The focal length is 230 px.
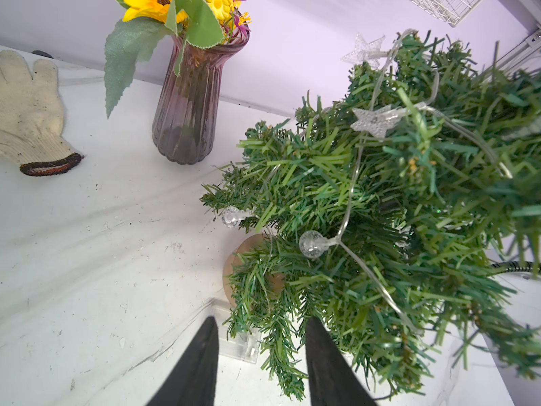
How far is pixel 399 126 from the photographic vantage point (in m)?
0.102

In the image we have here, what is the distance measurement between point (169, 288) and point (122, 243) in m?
0.086

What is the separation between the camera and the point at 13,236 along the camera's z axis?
261 millimetres

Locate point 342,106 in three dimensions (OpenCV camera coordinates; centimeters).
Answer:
(4.5, -5.6, 14.1)

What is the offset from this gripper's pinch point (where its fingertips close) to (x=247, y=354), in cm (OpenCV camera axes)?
(-3.0, 14.3, 21.7)

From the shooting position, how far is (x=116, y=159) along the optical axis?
0.350 meters

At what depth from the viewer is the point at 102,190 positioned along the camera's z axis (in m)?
0.324

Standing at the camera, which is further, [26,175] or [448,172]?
[26,175]

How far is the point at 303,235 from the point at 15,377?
0.318 meters

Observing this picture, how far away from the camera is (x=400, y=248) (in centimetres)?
13.4

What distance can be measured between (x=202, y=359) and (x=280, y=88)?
56.6cm

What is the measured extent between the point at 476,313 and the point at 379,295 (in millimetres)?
42

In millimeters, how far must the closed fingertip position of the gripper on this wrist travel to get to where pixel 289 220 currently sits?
63

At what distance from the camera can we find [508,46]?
21.79 inches

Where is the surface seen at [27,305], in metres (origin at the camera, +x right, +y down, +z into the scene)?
(-0.266, 0.105, 0.245)

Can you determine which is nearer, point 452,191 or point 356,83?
point 452,191

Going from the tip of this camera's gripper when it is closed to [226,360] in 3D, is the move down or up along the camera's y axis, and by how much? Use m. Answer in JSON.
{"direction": "down", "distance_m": 0.150}

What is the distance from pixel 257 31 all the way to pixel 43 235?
1.488 ft

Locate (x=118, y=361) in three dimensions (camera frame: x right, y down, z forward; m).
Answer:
(-0.174, 0.170, 0.260)

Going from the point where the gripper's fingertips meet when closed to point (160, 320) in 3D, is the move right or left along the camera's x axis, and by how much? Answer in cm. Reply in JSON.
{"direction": "left", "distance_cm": 14.0}

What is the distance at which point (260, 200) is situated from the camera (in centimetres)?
13.9

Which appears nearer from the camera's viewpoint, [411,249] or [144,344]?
[411,249]

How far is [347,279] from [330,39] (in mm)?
493

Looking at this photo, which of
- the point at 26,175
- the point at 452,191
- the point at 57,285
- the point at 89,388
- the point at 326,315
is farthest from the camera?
the point at 26,175

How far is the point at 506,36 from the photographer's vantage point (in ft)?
1.737

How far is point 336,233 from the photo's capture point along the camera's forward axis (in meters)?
0.140

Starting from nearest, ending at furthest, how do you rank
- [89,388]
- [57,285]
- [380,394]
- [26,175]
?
1. [89,388]
2. [57,285]
3. [26,175]
4. [380,394]
